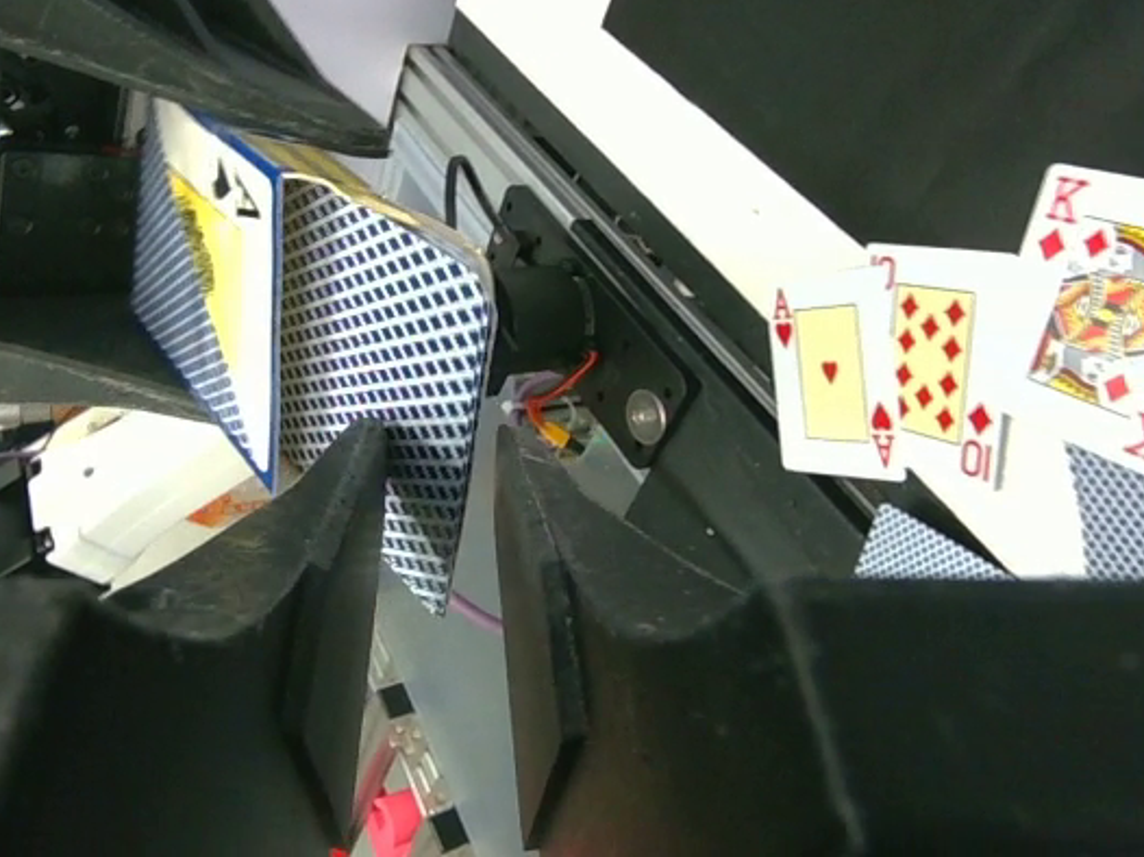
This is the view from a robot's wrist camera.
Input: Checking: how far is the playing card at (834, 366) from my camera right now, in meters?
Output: Close to 0.368 meters.
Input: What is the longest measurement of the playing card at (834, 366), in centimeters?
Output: Somewhere around 8.7 centimeters.
